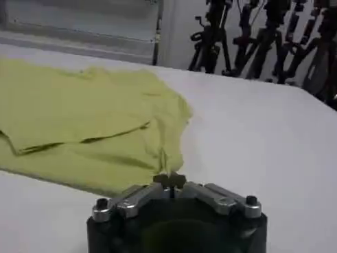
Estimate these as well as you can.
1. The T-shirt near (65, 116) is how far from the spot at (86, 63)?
roughly 0.299 m
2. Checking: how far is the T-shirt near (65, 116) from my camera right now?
0.327 m.
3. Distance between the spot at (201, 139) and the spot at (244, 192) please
0.103 m
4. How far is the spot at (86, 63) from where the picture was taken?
Looks like 0.580 m.
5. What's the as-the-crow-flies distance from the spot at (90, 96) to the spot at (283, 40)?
~1.126 m
